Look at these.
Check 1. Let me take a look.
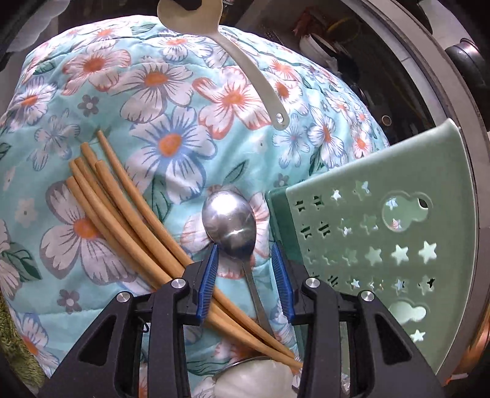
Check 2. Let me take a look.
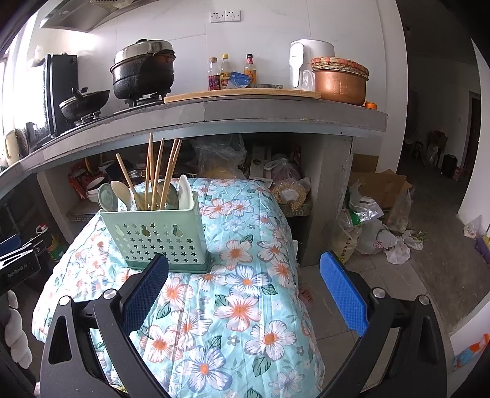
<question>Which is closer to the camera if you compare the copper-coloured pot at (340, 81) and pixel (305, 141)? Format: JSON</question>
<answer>{"value": "copper-coloured pot at (340, 81)"}</answer>
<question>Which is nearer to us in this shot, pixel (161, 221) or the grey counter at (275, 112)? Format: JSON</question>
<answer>{"value": "pixel (161, 221)"}</answer>
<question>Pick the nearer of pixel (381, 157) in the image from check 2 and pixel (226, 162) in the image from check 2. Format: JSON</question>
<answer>{"value": "pixel (226, 162) in the image from check 2"}</answer>
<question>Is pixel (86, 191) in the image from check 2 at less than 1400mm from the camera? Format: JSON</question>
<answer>{"value": true}</answer>
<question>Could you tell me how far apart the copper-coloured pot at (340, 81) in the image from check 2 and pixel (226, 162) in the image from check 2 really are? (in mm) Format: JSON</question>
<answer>{"value_mm": 527}</answer>
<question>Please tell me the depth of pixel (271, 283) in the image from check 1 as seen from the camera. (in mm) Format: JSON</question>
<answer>{"value_mm": 131}</answer>
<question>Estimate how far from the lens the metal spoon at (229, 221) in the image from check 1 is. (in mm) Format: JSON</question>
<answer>{"value_mm": 122}</answer>
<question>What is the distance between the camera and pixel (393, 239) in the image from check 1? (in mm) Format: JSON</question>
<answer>{"value_mm": 73}</answer>
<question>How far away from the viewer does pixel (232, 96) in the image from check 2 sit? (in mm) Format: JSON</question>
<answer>{"value_mm": 454}</answer>
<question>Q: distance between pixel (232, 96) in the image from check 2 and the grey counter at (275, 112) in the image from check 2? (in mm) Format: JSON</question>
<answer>{"value_mm": 129}</answer>
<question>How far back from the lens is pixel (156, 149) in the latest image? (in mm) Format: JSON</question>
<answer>{"value_mm": 958}</answer>
